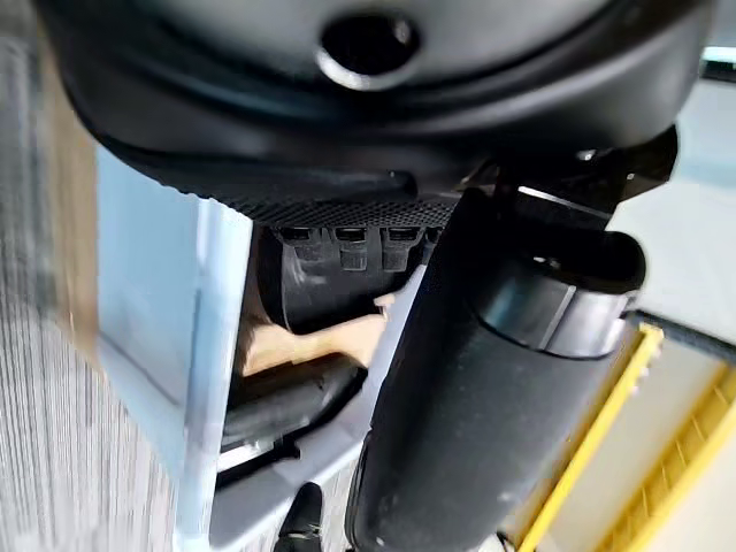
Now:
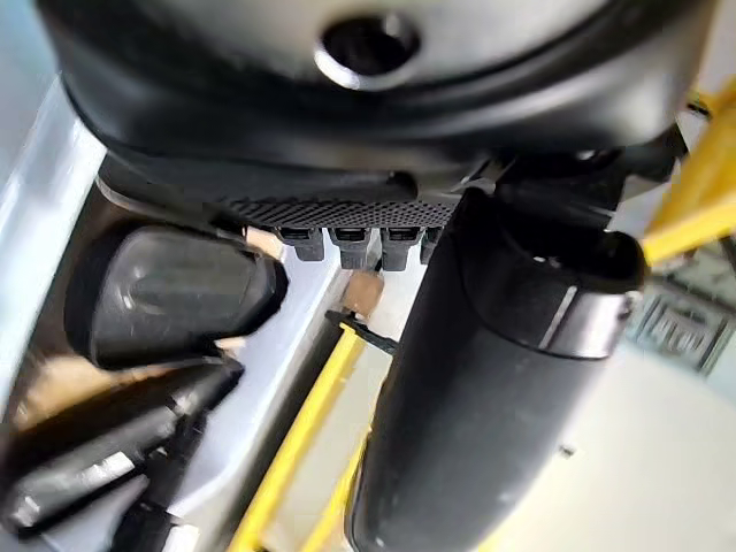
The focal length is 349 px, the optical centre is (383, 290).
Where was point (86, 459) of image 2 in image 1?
[298, 405]
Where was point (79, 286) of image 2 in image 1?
[264, 264]
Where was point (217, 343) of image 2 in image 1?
[375, 301]
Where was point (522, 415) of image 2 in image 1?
on the gripper
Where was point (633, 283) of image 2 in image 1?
on the gripper
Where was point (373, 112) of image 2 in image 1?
on the gripper
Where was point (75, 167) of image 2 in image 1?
hidden
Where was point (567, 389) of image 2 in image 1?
on the gripper
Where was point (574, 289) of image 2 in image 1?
on the gripper
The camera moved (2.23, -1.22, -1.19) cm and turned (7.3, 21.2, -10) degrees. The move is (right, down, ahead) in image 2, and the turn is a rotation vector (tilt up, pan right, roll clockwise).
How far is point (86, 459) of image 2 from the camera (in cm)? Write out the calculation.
Match in image 1: (298, 405)
Lens distortion: small
Without the rotation = (298, 405) rotated by (-7.3, -21.2, 10) degrees = (99, 452)
Disparity in x = 99 - 86 = 13 px
Pixels from centre = 99 - 383 = -284 px
Depth = (focal length · move right - pixels from centre · move ahead) / disparity = (349 · 2.23 - (-284) · (-1.19)) / 13 = (778.27 - 337.96) / 13 = 440.31 / 13 = 33.9 cm
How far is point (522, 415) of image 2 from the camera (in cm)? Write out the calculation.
Match in image 1: it moves with the camera, so can't triangulate
Depth by eye ≈ 6.1 cm
